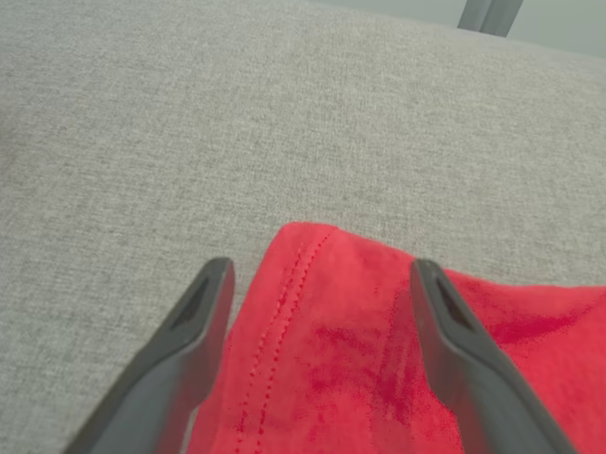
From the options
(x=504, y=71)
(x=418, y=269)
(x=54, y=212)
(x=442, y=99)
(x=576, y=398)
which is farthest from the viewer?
(x=504, y=71)

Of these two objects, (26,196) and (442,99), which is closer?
(26,196)

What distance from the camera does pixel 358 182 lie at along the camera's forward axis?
0.175 m

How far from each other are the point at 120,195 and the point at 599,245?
0.591 ft

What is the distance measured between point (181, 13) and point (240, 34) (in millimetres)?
43

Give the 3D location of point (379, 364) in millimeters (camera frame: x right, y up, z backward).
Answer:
(21, -38, -119)

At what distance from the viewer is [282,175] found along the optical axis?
0.567ft

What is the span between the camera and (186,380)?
75mm

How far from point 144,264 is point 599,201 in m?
0.183

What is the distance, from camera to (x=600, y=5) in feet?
1.859

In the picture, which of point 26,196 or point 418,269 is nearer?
point 418,269

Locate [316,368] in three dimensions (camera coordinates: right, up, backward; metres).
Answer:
(0.004, -0.039, -0.119)

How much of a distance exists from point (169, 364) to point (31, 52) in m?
0.210

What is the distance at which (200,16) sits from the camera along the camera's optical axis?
26.2 centimetres

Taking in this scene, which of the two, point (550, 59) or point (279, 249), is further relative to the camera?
point (550, 59)

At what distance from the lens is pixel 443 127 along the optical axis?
8.16 inches

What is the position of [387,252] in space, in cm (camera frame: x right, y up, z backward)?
(2.6, -0.8, -13.5)

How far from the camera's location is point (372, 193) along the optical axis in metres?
0.172

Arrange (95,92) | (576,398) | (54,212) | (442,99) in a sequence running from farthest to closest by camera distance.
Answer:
(442,99) → (95,92) → (54,212) → (576,398)

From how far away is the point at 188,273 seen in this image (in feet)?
0.458

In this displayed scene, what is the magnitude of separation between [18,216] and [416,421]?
0.464 feet

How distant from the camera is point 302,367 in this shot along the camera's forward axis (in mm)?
119
